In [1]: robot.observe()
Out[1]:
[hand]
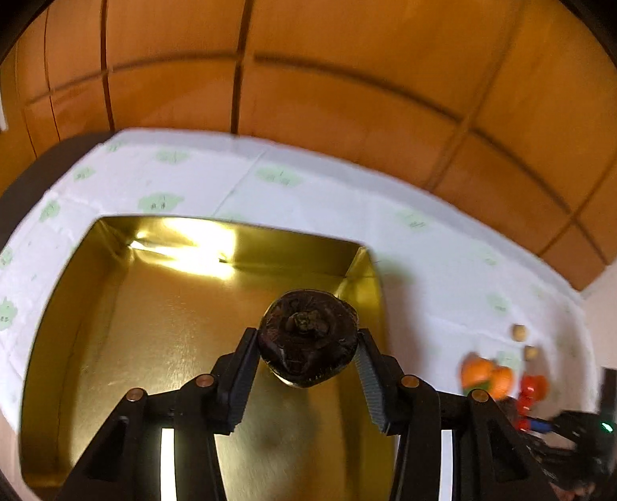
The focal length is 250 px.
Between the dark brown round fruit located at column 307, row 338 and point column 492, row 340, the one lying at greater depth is point column 492, row 340.
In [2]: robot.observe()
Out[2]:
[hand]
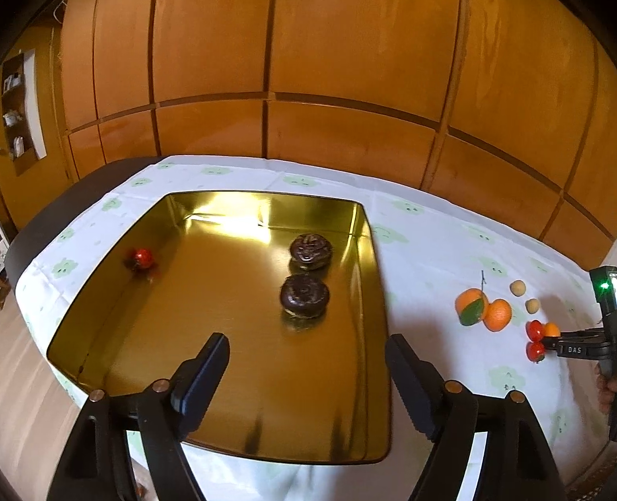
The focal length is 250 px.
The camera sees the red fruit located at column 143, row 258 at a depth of 24.0 cm.
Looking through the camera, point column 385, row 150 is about 47.5 cm away.
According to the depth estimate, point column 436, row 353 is 20.2 cm from the camera.
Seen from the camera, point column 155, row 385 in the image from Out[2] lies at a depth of 6.4 cm.
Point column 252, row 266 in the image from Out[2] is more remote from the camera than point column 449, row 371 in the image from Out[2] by 8.5 cm.
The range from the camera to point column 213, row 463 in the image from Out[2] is 11.5 cm.
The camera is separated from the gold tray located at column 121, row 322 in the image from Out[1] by 16.5 cm.
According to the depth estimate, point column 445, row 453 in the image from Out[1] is 14.1 cm from the camera.
